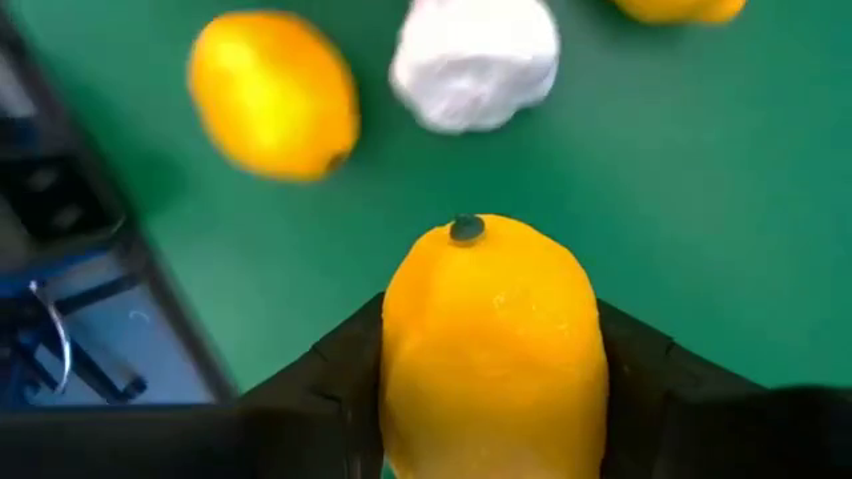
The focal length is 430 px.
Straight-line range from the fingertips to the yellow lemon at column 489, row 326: 3.7 centimetres.
